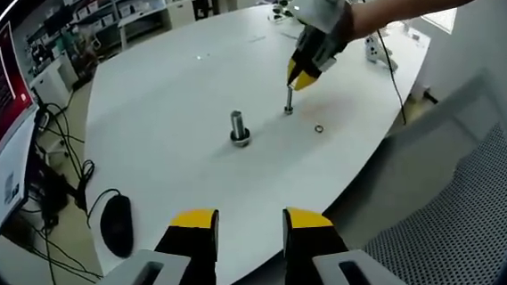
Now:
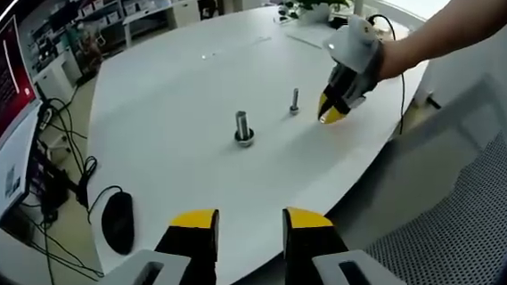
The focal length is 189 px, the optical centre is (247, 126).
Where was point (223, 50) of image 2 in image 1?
[217, 50]
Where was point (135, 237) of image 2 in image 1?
[135, 240]
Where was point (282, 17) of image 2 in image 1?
[276, 15]
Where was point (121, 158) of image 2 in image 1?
[118, 161]
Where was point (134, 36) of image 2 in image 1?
[129, 38]
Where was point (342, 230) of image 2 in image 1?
[340, 228]
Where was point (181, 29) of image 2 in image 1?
[176, 30]
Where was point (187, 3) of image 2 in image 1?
[182, 3]
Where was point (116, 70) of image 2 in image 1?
[111, 73]
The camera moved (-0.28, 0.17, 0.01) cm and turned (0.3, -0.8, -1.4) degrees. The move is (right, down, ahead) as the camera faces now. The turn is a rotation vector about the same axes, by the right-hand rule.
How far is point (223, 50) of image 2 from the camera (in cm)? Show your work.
Match in image 1: (217, 50)
Lens distortion: too large to triangulate
Depth by eye ~ 65.8 cm
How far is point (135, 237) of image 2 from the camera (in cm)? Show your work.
Match in image 1: (135, 240)
Lens distortion: too large to triangulate
Depth by eye ~ 22.6 cm
